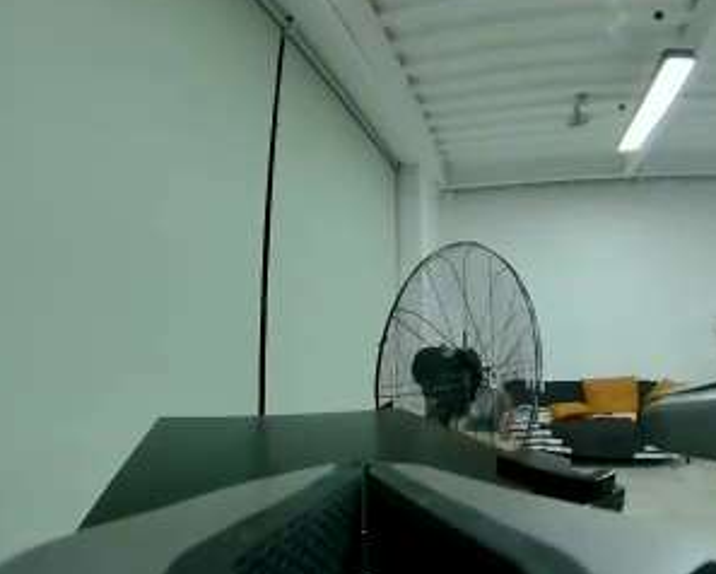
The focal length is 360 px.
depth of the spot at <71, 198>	69 cm
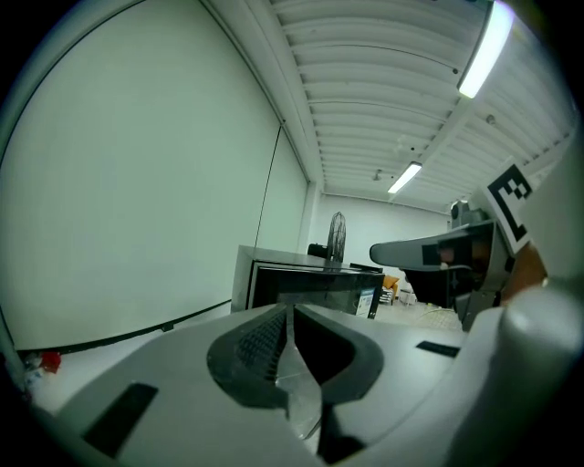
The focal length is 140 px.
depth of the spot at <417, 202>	312 cm
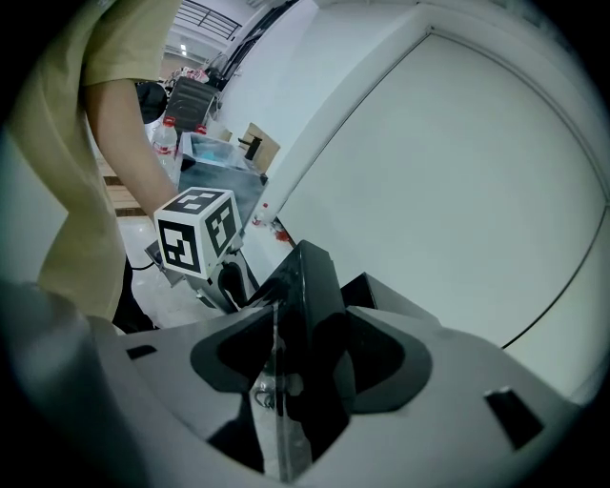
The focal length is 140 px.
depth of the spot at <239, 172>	73 cm
